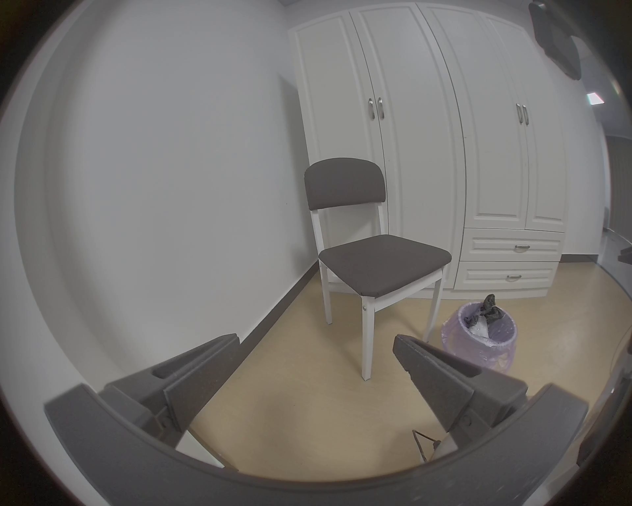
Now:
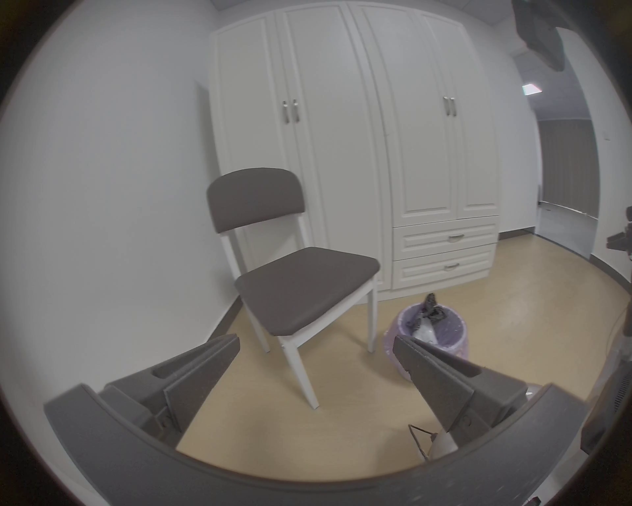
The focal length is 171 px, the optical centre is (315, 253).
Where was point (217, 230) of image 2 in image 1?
[310, 208]
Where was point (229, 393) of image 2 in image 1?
[288, 353]
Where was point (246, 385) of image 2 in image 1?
[305, 349]
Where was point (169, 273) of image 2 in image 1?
[256, 241]
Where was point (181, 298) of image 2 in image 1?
[263, 264]
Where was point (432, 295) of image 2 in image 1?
[491, 296]
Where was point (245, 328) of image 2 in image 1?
[310, 300]
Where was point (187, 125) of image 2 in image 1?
[275, 115]
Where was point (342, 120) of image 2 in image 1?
[424, 120]
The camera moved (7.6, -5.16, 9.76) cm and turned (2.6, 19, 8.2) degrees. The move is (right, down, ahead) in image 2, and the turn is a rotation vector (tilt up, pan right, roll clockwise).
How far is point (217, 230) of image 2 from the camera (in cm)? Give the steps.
In image 1: (310, 208)
Lens distortion: too large to triangulate
Estimated depth: about 53.8 cm
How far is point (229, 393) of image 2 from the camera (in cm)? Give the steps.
In image 1: (288, 353)
Lens distortion: too large to triangulate
Estimated depth: about 54.5 cm
